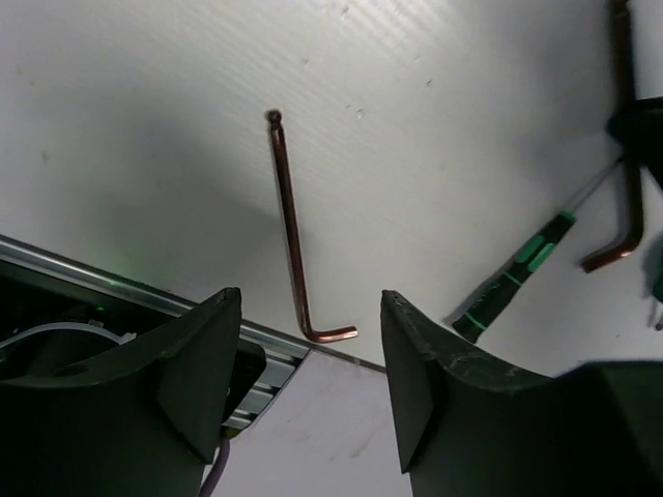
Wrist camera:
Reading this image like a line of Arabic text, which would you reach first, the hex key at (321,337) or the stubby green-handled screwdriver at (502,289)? the stubby green-handled screwdriver
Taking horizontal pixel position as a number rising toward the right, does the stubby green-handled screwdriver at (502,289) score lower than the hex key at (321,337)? no
